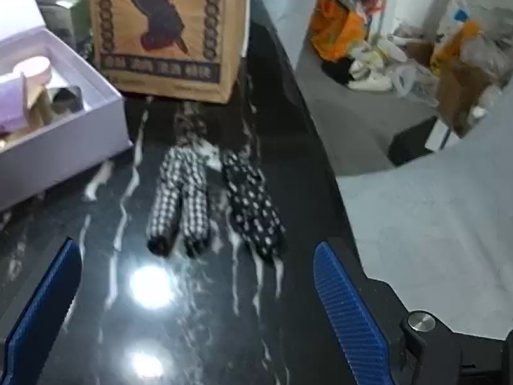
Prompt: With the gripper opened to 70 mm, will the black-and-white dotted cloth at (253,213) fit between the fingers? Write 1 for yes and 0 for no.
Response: 1

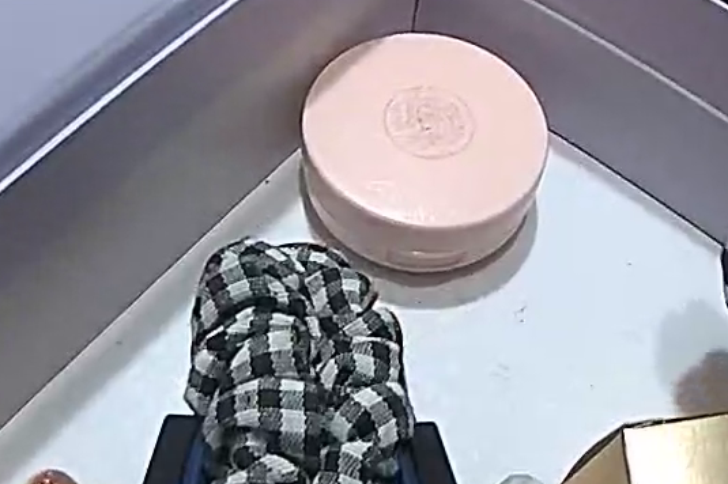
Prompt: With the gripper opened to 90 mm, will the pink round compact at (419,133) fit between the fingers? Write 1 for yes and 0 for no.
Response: 1

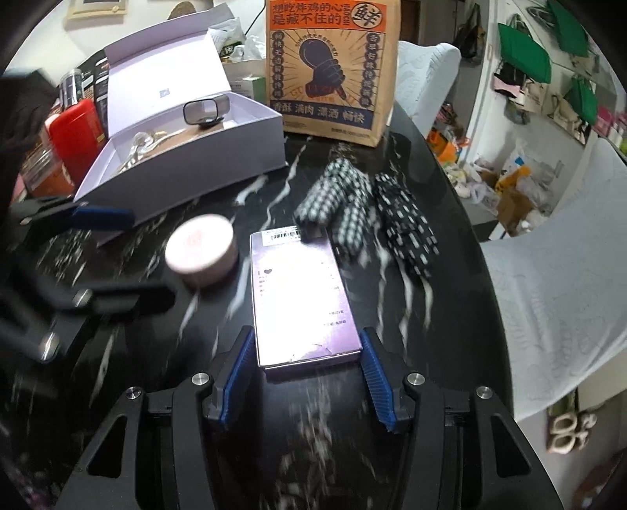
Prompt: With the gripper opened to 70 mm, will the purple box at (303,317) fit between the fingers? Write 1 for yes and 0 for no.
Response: 1

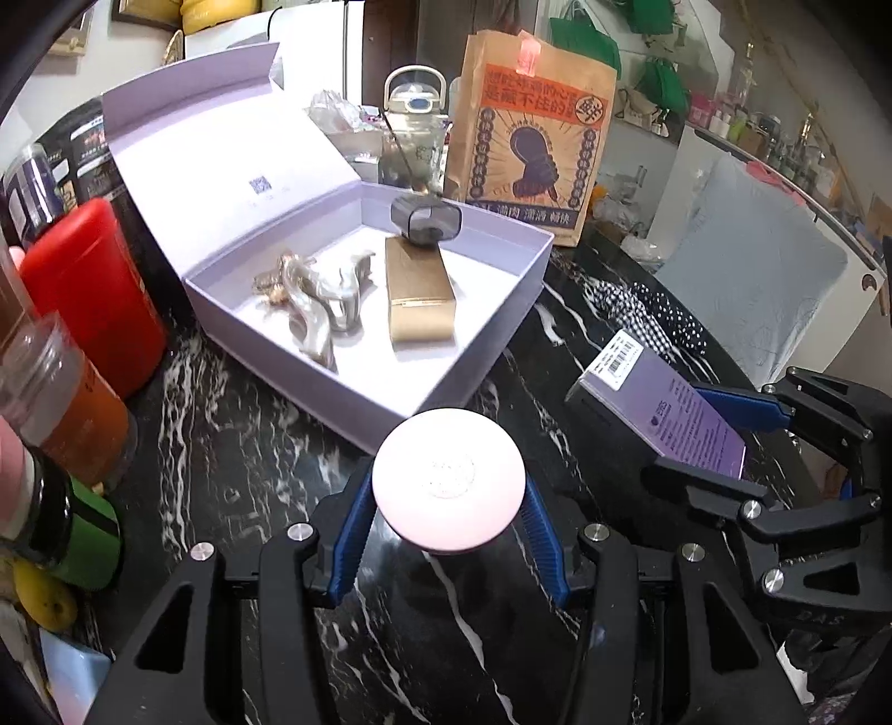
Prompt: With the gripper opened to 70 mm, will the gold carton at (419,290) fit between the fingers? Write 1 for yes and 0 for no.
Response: 1

